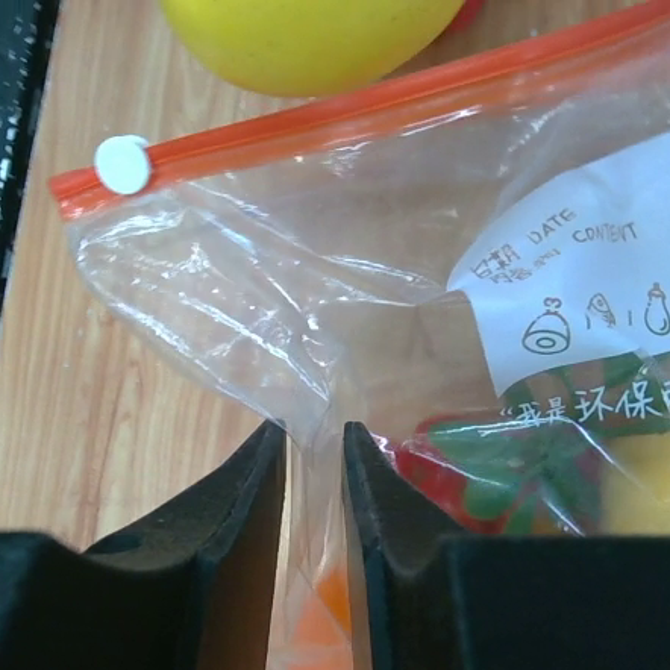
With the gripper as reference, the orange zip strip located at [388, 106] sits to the right.
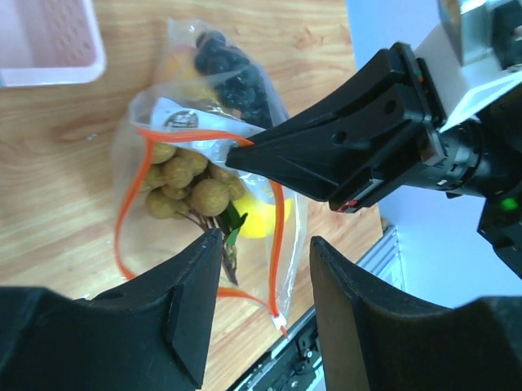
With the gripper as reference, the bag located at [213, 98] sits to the left.
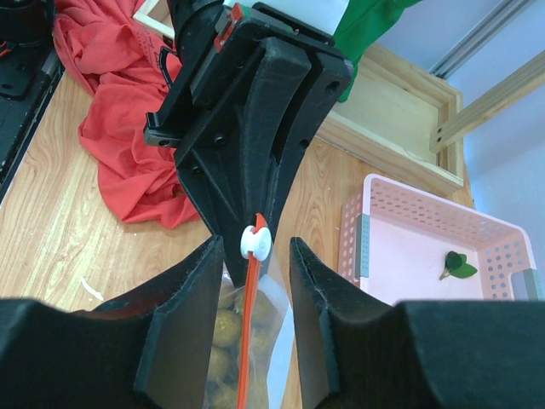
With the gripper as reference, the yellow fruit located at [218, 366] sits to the left.
